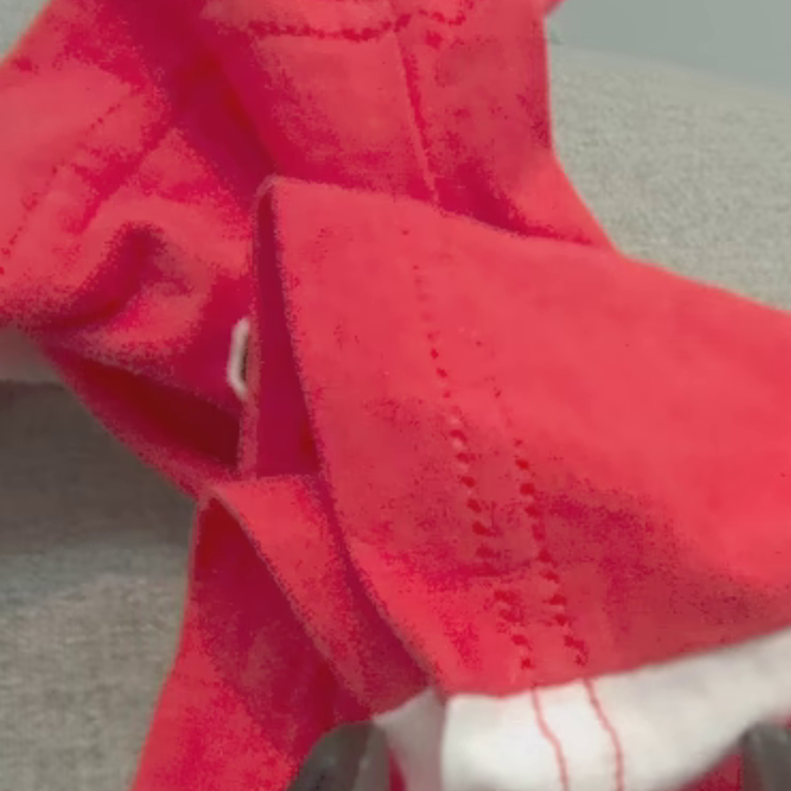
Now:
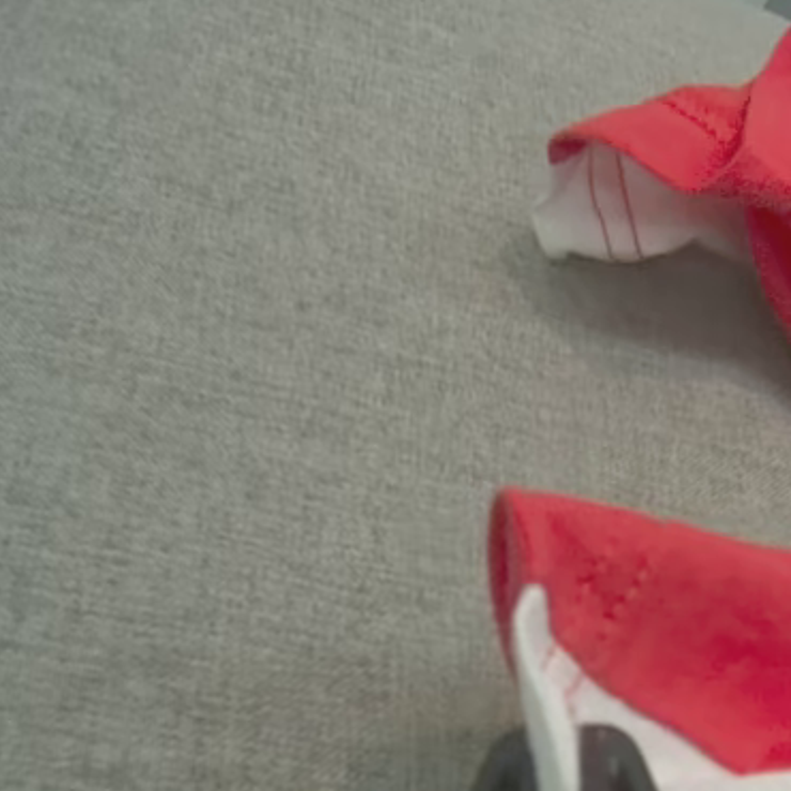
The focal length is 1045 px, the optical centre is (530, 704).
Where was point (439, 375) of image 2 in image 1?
out of view
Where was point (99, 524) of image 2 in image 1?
out of view
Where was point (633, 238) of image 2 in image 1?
out of view
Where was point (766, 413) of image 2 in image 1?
[159, 606]
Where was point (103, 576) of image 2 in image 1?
out of view
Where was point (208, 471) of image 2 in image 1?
out of view
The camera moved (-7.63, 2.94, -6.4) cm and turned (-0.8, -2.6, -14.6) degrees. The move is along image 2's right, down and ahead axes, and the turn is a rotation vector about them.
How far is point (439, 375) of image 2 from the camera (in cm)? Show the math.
In image 1: out of view, so can't triangulate
Depth by eye ≈ 16.4 cm
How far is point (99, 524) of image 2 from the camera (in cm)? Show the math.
In image 1: out of view, so can't triangulate
Depth by eye ≈ 13.1 cm
